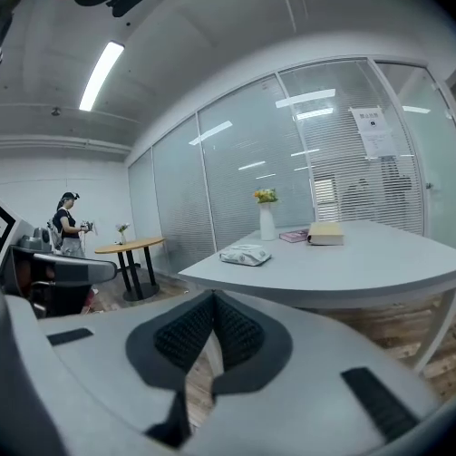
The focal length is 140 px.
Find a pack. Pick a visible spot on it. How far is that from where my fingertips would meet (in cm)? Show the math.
Where the fingertips would meet: pixel (206, 288), depth ≈ 10.7 cm
Pack: pixel (245, 256), depth ≈ 48.2 cm
Forward = object depth - fingertip depth = 48.2 - 10.7 = 37.5 cm
Right of the fingertips ≈ 11.8 cm
Down from the fingertips ≈ 6.1 cm
Straight-line distance = sqrt(forward^2 + right^2 + down^2) = sqrt(37.5^2 + 11.8^2 + 6.1^2) = 39.8 cm
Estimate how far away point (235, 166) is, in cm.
139.5
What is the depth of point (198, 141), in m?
1.636
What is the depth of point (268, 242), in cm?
76.3
